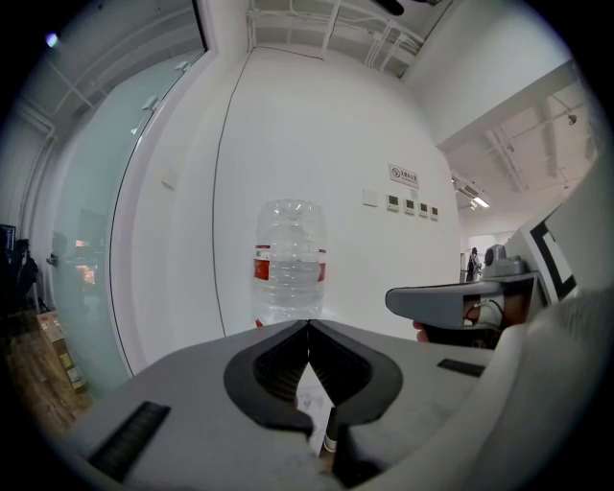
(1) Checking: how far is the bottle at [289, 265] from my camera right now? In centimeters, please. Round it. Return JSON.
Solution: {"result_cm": 40}
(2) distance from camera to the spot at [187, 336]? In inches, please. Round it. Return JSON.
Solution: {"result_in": 20}
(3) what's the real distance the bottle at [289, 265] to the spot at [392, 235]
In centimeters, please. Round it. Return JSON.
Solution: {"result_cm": 66}
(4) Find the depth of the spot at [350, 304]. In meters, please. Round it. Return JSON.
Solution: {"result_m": 0.69}
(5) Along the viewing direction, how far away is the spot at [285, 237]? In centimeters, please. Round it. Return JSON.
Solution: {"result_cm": 42}
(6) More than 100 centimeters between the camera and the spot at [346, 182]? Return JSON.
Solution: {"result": false}
